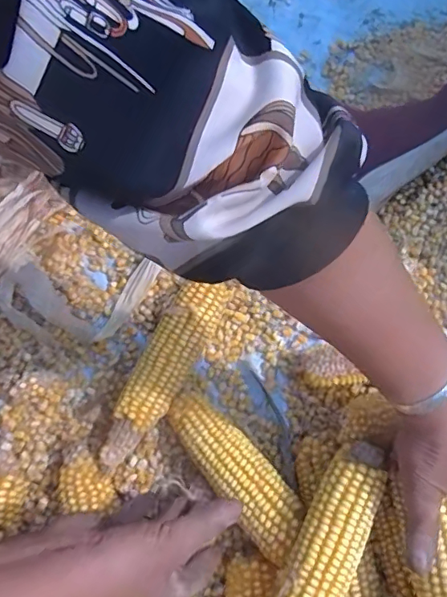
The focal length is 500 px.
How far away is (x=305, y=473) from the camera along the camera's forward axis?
0.423 meters

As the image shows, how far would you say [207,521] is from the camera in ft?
1.105

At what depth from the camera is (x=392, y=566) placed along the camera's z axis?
391 mm

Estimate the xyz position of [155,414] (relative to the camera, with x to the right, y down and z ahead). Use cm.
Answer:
(-5.6, 10.2, 45.7)

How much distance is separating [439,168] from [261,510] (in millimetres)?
386

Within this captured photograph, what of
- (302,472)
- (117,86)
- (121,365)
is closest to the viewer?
(117,86)

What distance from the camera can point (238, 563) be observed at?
405mm

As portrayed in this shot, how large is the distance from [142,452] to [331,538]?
202 millimetres

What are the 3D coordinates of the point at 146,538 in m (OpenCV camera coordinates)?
(-0.044, 0.146, 0.319)

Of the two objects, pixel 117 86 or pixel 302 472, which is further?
pixel 302 472

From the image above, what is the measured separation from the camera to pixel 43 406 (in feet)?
1.656

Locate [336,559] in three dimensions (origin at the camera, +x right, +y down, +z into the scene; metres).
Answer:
(0.081, 0.180, 0.342)

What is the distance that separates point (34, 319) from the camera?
51.9 cm

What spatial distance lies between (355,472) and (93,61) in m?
0.323

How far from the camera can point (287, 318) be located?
1.680ft

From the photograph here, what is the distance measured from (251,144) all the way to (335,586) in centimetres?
30.2

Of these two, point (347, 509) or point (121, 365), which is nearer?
point (347, 509)

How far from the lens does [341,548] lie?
34.5cm

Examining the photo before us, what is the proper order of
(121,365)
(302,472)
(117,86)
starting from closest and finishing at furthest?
(117,86) → (302,472) → (121,365)

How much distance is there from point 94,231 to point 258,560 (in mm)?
367

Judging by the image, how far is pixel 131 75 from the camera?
0.534 ft

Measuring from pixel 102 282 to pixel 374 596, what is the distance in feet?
1.258

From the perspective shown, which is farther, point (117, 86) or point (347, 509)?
point (347, 509)
